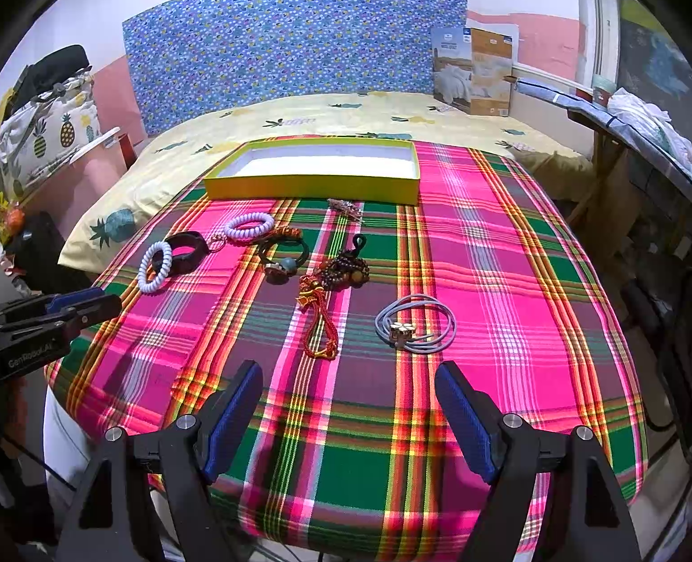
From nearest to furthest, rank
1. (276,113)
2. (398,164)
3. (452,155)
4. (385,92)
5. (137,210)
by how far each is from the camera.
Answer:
(398,164), (452,155), (137,210), (276,113), (385,92)

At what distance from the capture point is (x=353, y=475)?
4.69 inches

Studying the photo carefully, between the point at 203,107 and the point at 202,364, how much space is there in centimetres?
156.1

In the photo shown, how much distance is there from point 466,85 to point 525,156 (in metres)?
0.698

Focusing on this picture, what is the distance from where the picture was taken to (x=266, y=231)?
26.2 centimetres

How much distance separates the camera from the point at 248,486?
0.111 m

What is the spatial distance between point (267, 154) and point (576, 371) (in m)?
0.511

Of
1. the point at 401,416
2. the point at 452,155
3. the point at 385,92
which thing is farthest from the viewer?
the point at 385,92

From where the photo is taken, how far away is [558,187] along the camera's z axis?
760 mm

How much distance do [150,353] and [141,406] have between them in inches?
1.76

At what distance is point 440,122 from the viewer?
0.916 m

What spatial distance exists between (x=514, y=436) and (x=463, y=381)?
0.033 metres

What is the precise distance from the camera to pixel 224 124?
0.994 metres

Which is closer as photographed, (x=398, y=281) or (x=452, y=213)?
(x=398, y=281)

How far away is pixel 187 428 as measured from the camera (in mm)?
66

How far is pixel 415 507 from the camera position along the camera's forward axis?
104 millimetres

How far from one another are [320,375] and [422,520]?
10.7cm

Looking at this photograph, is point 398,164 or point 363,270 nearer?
point 363,270

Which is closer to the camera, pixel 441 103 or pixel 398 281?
pixel 398 281

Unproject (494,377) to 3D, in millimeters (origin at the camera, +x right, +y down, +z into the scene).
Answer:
(99, 63, 156)

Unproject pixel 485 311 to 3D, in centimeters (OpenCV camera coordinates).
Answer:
(11.0, 2.3, 19.6)

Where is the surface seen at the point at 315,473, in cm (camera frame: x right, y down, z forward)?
(-1.7, 10.2, 12.0)

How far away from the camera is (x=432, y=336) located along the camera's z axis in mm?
181
